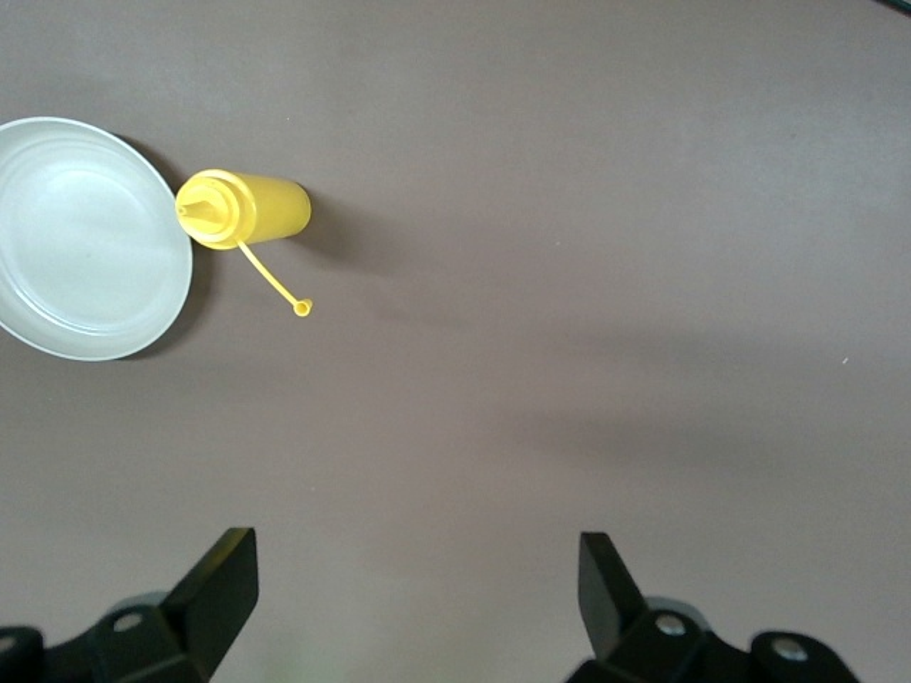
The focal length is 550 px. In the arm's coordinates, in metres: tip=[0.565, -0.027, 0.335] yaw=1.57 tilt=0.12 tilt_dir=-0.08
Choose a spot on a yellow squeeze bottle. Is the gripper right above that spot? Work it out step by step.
Yellow squeeze bottle: pixel (229, 209)
Spot straight below the gripper: (446, 324)
Offset right in the picture: about -0.122 m
Offset up in the picture: about 0.100 m
Picture right, in the arm's axes = (cos(yaw), sin(yaw)) = (cos(1.57), sin(1.57)) = (0.001, 1.000)
Picture up, in the arm's axes = (-sin(yaw), cos(yaw)) = (-1.000, 0.001)
Move = offset right * picture right + offset up * picture up = -0.122 * (0.001, 1.000) + 0.100 * (-1.000, 0.001) = (-0.100, -0.122) m
New position = tip + move = (0.565, -0.027) + (-0.100, -0.122) = (0.465, -0.149) m
Distance to move = sqrt((-0.100)^2 + (-0.122)^2) = 0.158 m
Lined up (within 0.02 m)? 0.158 >= 0.02, so no
